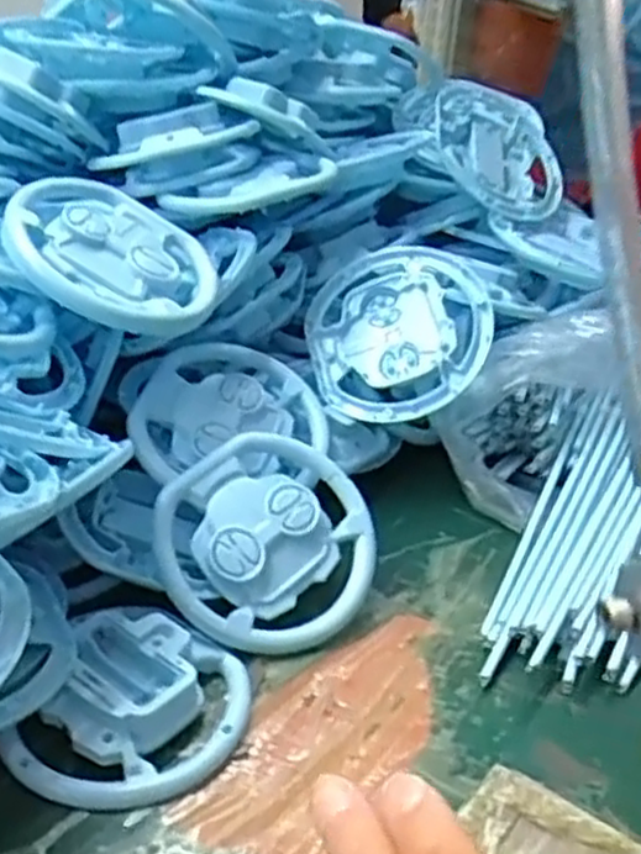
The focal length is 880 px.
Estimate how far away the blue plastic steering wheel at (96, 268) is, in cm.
42.0
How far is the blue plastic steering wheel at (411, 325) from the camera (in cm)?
50.1
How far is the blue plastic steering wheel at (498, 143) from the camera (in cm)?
59.0
